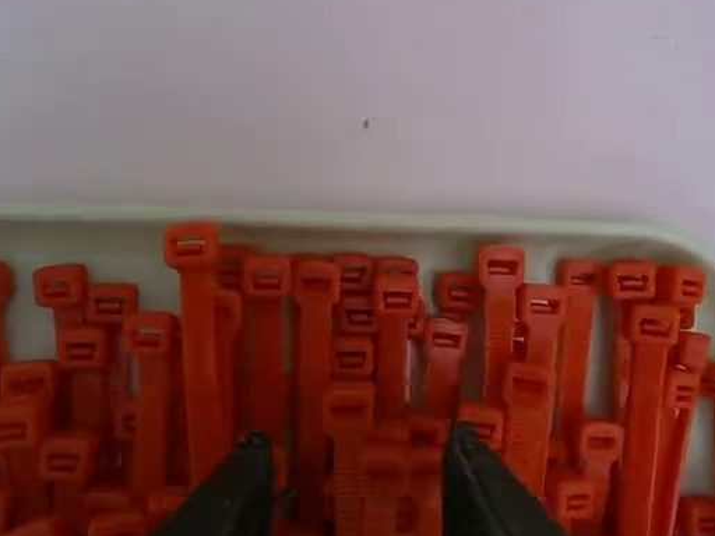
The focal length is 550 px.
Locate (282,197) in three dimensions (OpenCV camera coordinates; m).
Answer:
(-0.017, -0.016, 0.123)

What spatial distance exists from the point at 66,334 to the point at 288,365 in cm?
4.4

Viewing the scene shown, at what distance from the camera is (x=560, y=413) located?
0.12m

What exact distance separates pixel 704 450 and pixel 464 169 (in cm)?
8.7

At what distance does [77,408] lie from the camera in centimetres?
10.7

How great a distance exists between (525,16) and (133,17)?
0.09 m

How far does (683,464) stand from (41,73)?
16.5 centimetres

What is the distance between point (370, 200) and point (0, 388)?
8.4 cm

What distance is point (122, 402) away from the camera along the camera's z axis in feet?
0.35

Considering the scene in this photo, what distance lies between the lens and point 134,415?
0.11 m

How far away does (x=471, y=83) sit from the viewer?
0.13 meters

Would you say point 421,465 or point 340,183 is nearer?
point 421,465

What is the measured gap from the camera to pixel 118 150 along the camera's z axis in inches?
4.69

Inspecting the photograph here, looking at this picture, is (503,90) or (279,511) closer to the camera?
(279,511)

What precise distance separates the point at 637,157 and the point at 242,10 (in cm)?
10.2

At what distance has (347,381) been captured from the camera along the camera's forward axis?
0.11 m

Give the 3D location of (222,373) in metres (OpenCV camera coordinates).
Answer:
(-0.026, 0.020, 0.104)

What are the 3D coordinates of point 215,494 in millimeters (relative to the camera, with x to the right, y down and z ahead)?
(-18, 29, 69)

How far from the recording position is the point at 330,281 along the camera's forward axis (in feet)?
0.36

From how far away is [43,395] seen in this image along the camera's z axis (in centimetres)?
10.3
